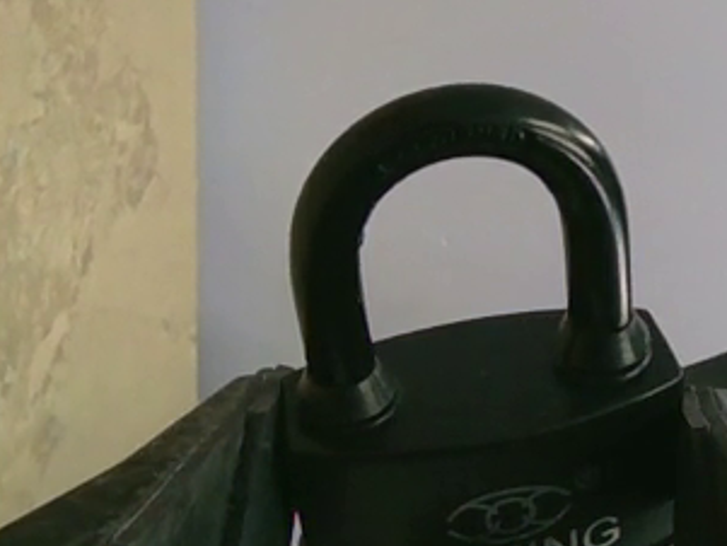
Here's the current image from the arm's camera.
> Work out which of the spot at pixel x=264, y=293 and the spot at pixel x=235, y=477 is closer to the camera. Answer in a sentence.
Measured from the camera, the closer of the spot at pixel x=264, y=293 and the spot at pixel x=235, y=477 is the spot at pixel x=235, y=477.
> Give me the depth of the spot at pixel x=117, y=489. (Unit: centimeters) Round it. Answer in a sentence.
Measured from the camera, the spot at pixel x=117, y=489 is 10cm away.
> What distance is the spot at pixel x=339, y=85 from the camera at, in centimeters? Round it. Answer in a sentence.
In this image, the depth of the spot at pixel x=339, y=85 is roughly 77cm.
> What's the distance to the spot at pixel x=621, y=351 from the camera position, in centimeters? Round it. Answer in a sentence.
The camera is separated from the spot at pixel x=621, y=351 by 13cm.
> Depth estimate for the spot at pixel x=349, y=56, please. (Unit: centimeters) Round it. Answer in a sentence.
The z-distance from the camera to the spot at pixel x=349, y=56 is 76cm.
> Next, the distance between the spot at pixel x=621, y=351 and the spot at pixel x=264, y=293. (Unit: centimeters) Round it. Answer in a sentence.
Taking depth into account, the spot at pixel x=621, y=351 and the spot at pixel x=264, y=293 are 68cm apart.
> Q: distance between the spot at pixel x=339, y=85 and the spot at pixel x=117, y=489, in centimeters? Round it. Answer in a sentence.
From the spot at pixel x=339, y=85 to the spot at pixel x=117, y=489 it is 68cm.
